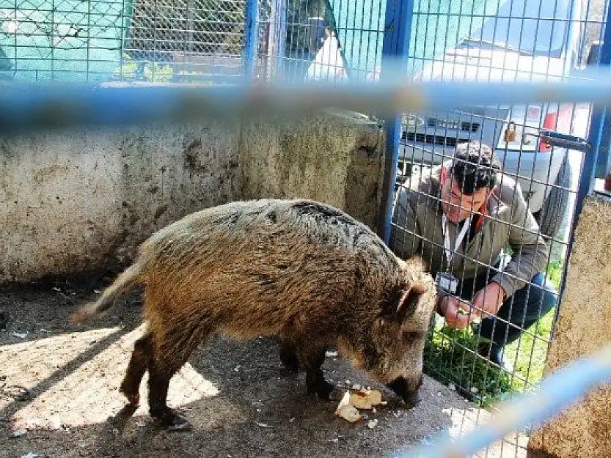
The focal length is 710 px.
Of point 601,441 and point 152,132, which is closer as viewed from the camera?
point 601,441

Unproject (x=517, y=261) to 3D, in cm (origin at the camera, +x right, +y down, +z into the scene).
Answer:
(132, 20, 444)

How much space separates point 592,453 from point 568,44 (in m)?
2.15

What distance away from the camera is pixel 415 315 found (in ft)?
13.5

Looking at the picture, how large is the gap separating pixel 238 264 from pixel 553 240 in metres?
1.72

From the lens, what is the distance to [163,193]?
6090mm

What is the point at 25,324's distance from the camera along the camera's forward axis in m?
5.13

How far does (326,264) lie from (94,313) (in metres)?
1.32

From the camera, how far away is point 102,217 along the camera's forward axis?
5.91 metres

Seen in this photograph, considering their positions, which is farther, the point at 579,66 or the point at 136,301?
the point at 136,301

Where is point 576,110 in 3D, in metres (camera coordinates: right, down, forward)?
(1.32, -0.58, 3.46)

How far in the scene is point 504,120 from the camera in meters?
3.96

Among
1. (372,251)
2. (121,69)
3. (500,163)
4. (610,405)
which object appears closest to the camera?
(610,405)

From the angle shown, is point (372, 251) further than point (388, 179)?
No

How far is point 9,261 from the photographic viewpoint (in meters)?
5.66

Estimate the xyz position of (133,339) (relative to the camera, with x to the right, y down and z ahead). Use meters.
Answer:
(-1.21, 0.78, 5.02)

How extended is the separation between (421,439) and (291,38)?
3.28 m

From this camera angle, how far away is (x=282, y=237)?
3.93 meters

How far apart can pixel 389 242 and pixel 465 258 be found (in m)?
0.73

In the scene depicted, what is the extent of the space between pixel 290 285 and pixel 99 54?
9.69 feet

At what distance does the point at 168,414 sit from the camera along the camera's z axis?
398 centimetres

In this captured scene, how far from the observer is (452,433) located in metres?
4.12

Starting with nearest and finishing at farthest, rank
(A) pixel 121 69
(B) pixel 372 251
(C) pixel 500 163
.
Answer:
1. (B) pixel 372 251
2. (C) pixel 500 163
3. (A) pixel 121 69
